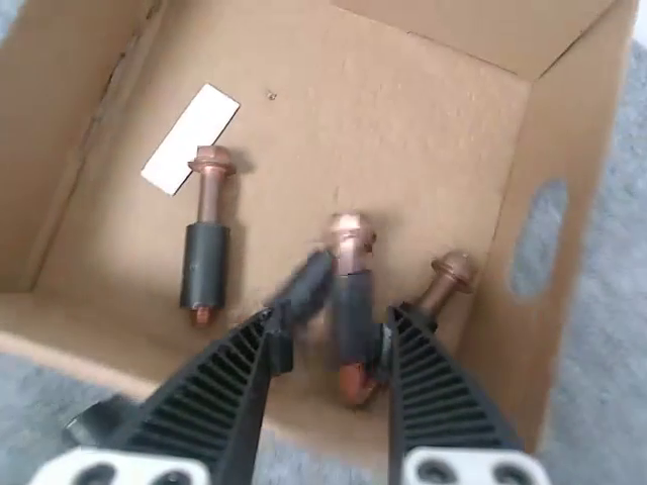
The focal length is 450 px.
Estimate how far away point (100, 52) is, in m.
0.19
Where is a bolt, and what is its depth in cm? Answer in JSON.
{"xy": [455, 268], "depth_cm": 19.1}
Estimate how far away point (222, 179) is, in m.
0.19
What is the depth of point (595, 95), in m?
0.17
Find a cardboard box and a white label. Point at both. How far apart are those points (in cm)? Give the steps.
Cardboard box: at (391, 123), depth ~ 21.4 cm
White label: at (212, 108), depth ~ 20.5 cm
Gap in the image plane ~ 8.1 cm
Depth gap = 21.4 - 20.5 = 0.9 cm
Straight-line distance = sqrt(gap in the image plane**2 + depth gap**2) = sqrt(8.1**2 + 0.9**2) = 8.1 cm
